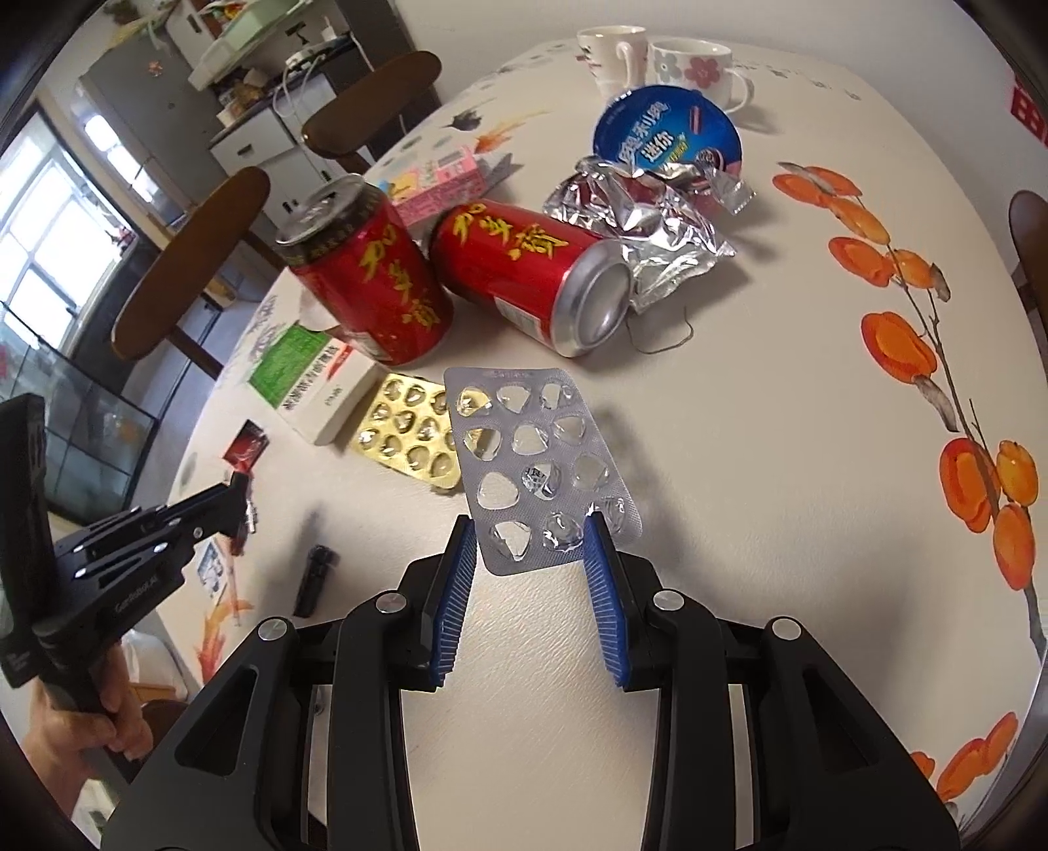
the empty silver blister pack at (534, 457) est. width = 5 cm.
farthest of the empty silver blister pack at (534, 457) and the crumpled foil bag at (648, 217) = The crumpled foil bag.
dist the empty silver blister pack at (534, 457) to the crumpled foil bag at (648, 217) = 18 cm.
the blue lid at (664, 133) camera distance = 20 cm.
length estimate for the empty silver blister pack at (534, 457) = 7 cm.
